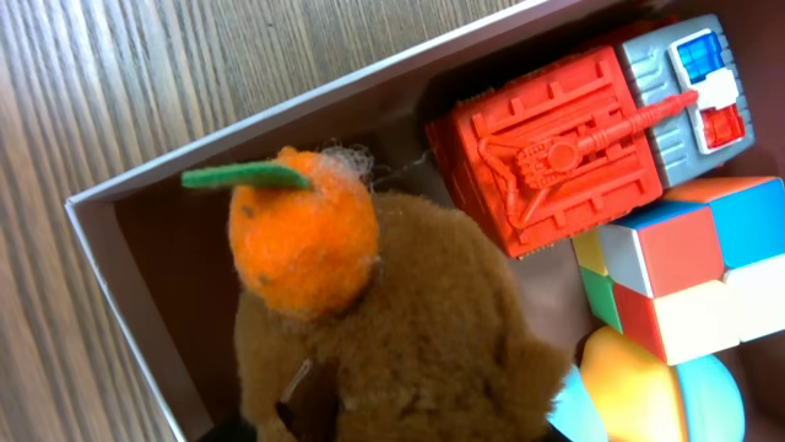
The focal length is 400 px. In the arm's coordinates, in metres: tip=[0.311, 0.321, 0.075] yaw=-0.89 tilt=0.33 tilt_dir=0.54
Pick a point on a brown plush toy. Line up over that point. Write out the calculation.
Brown plush toy: pixel (390, 354)
Spot straight below the gripper: (387, 366)
Offset right in the picture ~ -0.001 m
Offset up in the picture ~ 0.012 m
Picture right, in the arm's axes = (cos(yaw), sin(yaw)) = (cos(-0.89), sin(-0.89)) = (0.629, -0.777)
Picture up, in the arm's axes = (-sin(yaw), cos(yaw)) = (0.777, 0.629)
Move = offset right * picture right + offset up * picture up = -0.001 * (0.629, -0.777) + 0.012 * (0.777, 0.629) = (0.009, 0.008) m
Target = tip + move = (0.311, 0.321) + (0.009, 0.008) = (0.320, 0.329) m
Length of the move = sqrt(0.009**2 + 0.008**2) = 0.012 m
Lined up before moving (within 0.02 m)? 0.012 < 0.02, so yes
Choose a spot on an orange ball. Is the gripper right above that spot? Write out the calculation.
Orange ball: pixel (303, 232)
Spot straight below the gripper: (387, 366)
Offset right in the picture ~ -0.016 m
Offset up in the picture ~ 0.035 m
Picture right, in the arm's axes = (cos(yaw), sin(yaw)) = (cos(-0.89), sin(-0.89)) = (0.629, -0.777)
Picture up, in the arm's axes = (-sin(yaw), cos(yaw)) = (0.777, 0.629)
Move = offset right * picture right + offset up * picture up = -0.016 * (0.629, -0.777) + 0.035 * (0.777, 0.629) = (0.017, 0.034) m
Target = tip + move = (0.311, 0.321) + (0.017, 0.034) = (0.328, 0.355) m
Length of the move = sqrt(0.017**2 + 0.034**2) = 0.038 m
Lined up (within 0.02 m)? 0.038 >= 0.02, so no
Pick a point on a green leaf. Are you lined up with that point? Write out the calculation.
Green leaf: pixel (263, 173)
Spot straight below the gripper: (387, 366)
Offset right in the picture ~ -0.022 m
Offset up in the picture ~ 0.045 m
Picture right, in the arm's axes = (cos(yaw), sin(yaw)) = (cos(-0.89), sin(-0.89)) = (0.629, -0.777)
Picture up, in the arm's axes = (-sin(yaw), cos(yaw)) = (0.777, 0.629)
Move = offset right * picture right + offset up * picture up = -0.022 * (0.629, -0.777) + 0.045 * (0.777, 0.629) = (0.021, 0.045) m
Target = tip + move = (0.311, 0.321) + (0.021, 0.045) = (0.332, 0.366) m
Length of the move = sqrt(0.021**2 + 0.045**2) = 0.050 m
Lined up (within 0.02 m)? 0.050 >= 0.02, so no
